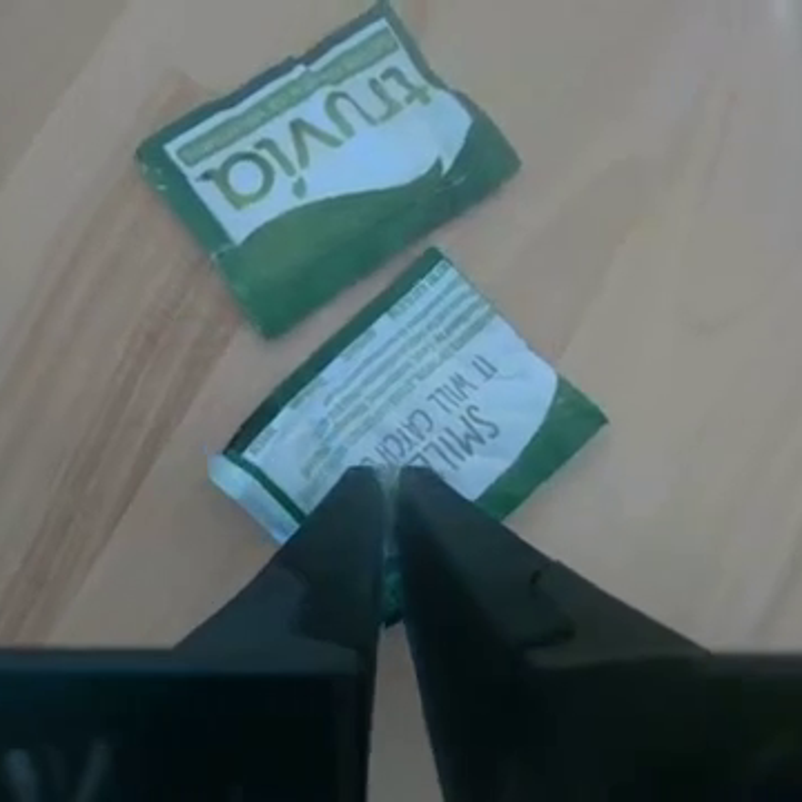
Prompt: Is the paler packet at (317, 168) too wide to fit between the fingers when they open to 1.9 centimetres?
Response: yes

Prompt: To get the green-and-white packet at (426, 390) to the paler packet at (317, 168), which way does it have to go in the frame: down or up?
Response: up

